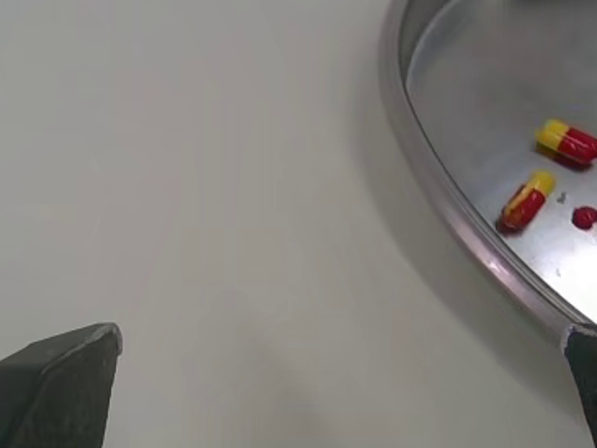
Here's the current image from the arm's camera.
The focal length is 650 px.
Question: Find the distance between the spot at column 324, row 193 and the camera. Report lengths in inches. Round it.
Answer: 8 inches

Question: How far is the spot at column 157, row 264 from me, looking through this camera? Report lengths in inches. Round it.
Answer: 8 inches

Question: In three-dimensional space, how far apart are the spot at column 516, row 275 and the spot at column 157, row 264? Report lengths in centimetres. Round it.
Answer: 10 centimetres

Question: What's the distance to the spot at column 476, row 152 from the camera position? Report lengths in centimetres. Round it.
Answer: 20 centimetres

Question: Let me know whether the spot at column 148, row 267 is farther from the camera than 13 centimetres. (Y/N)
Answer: Y

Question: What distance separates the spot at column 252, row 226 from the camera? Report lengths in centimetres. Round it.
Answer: 20 centimetres

